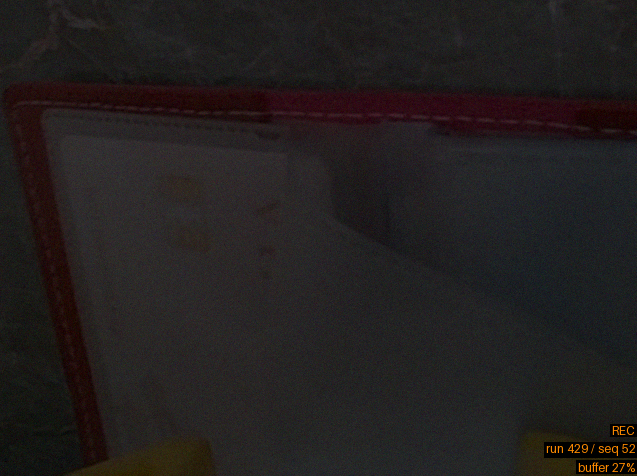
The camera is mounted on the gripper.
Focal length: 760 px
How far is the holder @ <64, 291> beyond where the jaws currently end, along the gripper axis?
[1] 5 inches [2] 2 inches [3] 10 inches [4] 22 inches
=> 2
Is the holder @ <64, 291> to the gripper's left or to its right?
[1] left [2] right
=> 1
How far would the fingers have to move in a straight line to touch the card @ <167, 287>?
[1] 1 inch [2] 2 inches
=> 2
